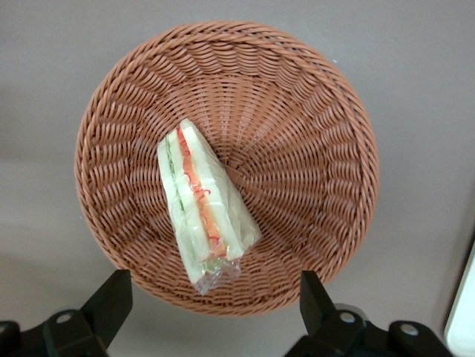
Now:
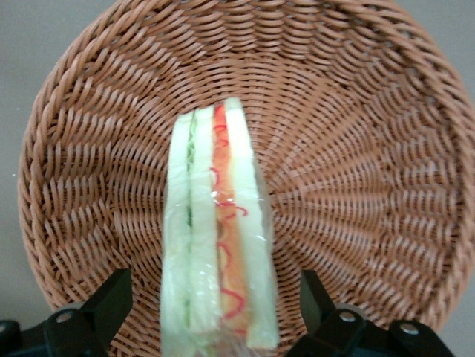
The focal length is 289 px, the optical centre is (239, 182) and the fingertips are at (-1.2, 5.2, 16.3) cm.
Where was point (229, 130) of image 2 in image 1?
[187, 143]
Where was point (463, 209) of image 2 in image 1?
[363, 177]
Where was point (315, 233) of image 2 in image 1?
[274, 199]
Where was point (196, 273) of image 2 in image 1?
[192, 233]
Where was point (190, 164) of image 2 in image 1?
[173, 174]
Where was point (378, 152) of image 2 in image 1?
[316, 137]
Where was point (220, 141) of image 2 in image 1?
[185, 152]
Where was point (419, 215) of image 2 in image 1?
[344, 179]
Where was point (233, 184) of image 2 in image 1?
[198, 177]
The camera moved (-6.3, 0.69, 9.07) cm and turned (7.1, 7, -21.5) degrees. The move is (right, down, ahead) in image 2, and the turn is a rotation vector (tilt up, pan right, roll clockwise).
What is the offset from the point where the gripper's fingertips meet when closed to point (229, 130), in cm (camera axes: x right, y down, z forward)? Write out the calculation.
Match in image 1: (187, 143)
Lens distortion: small
Corrected for the turn = (187, 143) rotated by (-7.1, -7, 21.5) degrees = (163, 155)
Parallax in x = 163 − 229 = -66 px
Pixels from centre = 163 − 239 = -76 px
Depth = (focal length × move right − pixels from centre × move ahead) ÷ parallax = (289 × (-6.3) − (-76) × 9.07) ÷ (-66) = (-1820.7 − (-689.32)) ÷ (-66) = -1131.38 ÷ (-66) = 17.1 cm
Right of the camera = (x − centre x) × depth ÷ focal length = (229 − 239) × 17.1 ÷ 289 = -0.6 cm
Down from the camera = (y − centre y) × depth ÷ focal length = (130 − 182) × 17.1 ÷ 289 = -3.1 cm
From the fingertips = (right, down, depth) − fingertips = (-0.6, -3.1, 17.1) − (-1.2, 5.2, 16.3) = (0.6, -8.3, 0.8) cm
If I closed now, would that point be between the fingertips? no
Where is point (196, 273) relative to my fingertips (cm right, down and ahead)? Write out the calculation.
Match in image 1: (192, 233)
Lens distortion: small
Corrected for the turn = (192, 233) rotated by (-7.1, -7, 21.5) degrees = (130, 243)
Parallax in x = 130 − 196 = -66 px
Pixels from centre = 130 − 239 = -109 px
Depth = (focal length × move right − pixels from centre × move ahead) ÷ parallax = (289 × (-6.3) − (-109) × 9.07) ÷ (-66) = (-1820.7 − (-988.63)) ÷ (-66) = -832.07 ÷ (-66) = 12.6 cm
Right of the camera = (x − centre x) × depth ÷ focal length = (196 − 239) × 12.6 ÷ 289 = -1.9 cm
Down from the camera = (y − centre y) × depth ÷ focal length = (273 − 182) × 12.6 ÷ 289 = 4.0 cm
From the fingertips = (right, down, depth) − fingertips = (-1.9, 4.0, 12.6) − (-1.2, 5.2, 16.3) = (-0.7, -1.2, -3.7) cm
If I closed now, would that point be between the fingertips? no
